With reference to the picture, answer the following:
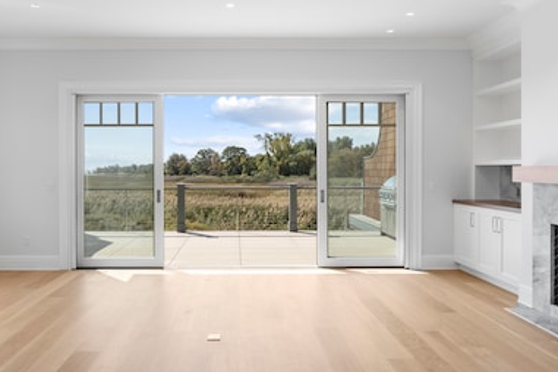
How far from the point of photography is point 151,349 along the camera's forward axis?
3313 millimetres

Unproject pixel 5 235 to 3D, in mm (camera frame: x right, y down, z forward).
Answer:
(-3225, 578, 5686)

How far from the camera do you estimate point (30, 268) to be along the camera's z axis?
5.71 m

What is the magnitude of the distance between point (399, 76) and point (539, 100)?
1.92 meters

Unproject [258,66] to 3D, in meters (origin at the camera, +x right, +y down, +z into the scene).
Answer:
(-0.25, -1.41, 5.90)

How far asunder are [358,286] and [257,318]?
1.52m

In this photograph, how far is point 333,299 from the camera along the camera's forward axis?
15.4 feet

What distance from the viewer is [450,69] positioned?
6.09m

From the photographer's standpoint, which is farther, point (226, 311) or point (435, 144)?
point (435, 144)

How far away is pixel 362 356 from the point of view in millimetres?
3279

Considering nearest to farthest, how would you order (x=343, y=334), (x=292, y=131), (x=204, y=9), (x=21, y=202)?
(x=343, y=334), (x=204, y=9), (x=21, y=202), (x=292, y=131)

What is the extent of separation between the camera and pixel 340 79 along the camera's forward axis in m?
6.00

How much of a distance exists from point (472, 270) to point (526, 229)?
49.1 inches

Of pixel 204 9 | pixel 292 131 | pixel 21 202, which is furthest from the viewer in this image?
pixel 292 131

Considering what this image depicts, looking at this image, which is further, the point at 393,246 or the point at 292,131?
the point at 292,131

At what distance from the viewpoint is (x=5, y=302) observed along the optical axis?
14.2ft

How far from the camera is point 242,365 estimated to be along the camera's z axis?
3.09m

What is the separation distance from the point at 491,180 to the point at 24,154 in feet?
18.0

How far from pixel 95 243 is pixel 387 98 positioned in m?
3.93

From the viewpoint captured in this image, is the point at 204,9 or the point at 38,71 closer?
the point at 204,9

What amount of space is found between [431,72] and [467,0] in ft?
4.66

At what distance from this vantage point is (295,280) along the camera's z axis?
5.46 meters

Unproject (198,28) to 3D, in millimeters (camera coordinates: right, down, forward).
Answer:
(-875, -1701, 5324)
